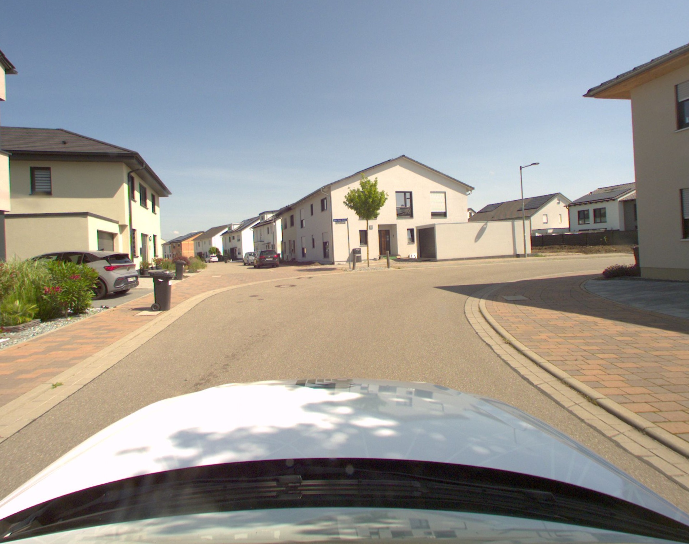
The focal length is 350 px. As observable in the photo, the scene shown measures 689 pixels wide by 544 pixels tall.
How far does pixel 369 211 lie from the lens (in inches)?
765

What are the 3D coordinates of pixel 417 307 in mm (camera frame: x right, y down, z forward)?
(1728, 812, 8703)

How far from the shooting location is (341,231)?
88.9 feet

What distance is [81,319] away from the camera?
7310 millimetres

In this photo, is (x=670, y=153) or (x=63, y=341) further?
(x=670, y=153)

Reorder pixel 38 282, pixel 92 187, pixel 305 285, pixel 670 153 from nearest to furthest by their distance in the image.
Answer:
pixel 38 282 < pixel 670 153 < pixel 305 285 < pixel 92 187

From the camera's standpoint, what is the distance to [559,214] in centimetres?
6163

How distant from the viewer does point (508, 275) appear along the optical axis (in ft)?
49.5

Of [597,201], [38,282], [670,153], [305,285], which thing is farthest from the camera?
[597,201]

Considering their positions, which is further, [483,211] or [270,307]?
[483,211]

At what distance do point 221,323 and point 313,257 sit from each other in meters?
25.5

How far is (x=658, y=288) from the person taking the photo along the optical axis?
9120 mm

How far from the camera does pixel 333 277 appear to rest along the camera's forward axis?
16370 millimetres

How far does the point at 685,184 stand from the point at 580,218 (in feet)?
165

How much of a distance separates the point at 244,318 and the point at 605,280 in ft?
36.5

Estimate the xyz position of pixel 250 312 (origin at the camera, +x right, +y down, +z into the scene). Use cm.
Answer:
(-228, 93, 824)

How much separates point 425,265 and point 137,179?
57.2ft

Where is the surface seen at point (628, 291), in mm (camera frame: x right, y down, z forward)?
(6833, 431, 9070)

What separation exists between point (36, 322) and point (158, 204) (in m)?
20.4

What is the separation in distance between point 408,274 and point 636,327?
10.9 meters

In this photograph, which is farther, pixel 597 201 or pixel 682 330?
pixel 597 201

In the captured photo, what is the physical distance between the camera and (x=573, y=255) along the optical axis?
1030 inches

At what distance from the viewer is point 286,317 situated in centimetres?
764
